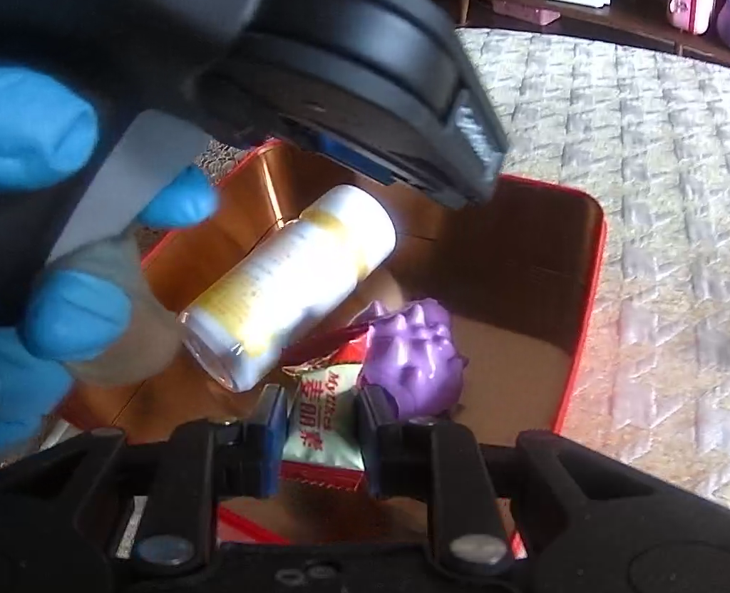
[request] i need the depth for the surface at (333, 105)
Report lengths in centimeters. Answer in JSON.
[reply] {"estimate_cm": 8.1}
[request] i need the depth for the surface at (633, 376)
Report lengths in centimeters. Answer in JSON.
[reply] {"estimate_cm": 22.2}
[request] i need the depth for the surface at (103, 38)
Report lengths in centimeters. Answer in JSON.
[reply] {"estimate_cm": 6.5}
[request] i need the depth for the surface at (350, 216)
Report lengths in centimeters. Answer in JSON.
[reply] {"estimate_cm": 24.0}
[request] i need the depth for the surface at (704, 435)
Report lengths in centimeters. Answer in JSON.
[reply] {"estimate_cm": 19.5}
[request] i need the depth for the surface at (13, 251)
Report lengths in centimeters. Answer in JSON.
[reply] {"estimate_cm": 8.6}
